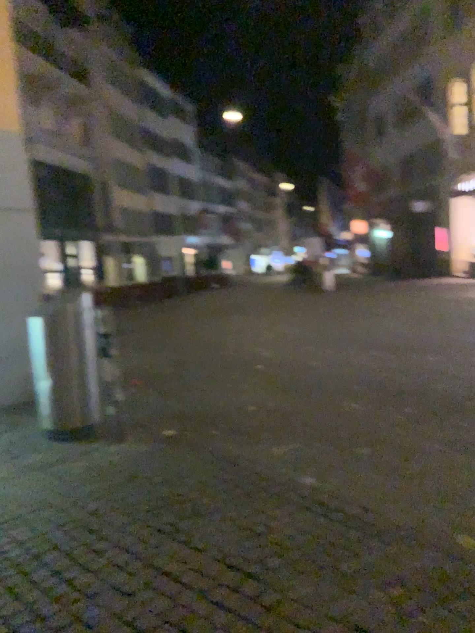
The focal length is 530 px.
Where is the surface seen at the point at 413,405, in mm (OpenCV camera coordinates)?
(1572, 854, 4758)

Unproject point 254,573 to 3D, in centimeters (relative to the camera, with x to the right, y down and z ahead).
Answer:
(9, 124, 251)

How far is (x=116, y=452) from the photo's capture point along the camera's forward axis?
4156 millimetres

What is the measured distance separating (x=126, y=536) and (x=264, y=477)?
1019 mm

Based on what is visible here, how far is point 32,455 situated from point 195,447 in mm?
1325

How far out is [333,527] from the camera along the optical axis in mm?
2871

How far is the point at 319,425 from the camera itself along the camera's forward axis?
14.6 ft

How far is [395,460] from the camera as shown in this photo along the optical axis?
11.9ft

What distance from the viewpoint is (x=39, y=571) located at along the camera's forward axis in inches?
106

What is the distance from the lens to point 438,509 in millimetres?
2965

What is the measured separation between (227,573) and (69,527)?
1.08 m

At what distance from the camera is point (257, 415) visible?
4.81 metres

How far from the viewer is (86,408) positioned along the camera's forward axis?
15.2 ft

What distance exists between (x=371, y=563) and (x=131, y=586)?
1.13m

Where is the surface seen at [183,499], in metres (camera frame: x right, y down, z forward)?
(-0.33, 1.18, 3.31)

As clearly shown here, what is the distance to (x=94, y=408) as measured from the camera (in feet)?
15.3
